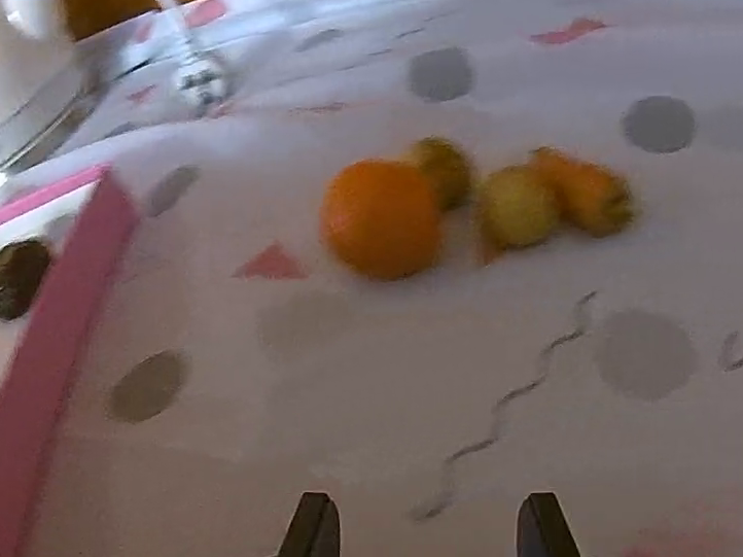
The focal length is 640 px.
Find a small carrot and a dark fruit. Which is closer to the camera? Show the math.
Small carrot: at (597, 205), depth: about 19.2 cm
Dark fruit: at (14, 275), depth: about 23.6 cm
Depths: 19.2 < 23.6
Answer: small carrot
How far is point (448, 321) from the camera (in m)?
0.192
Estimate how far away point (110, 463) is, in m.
0.180
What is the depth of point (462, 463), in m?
0.159
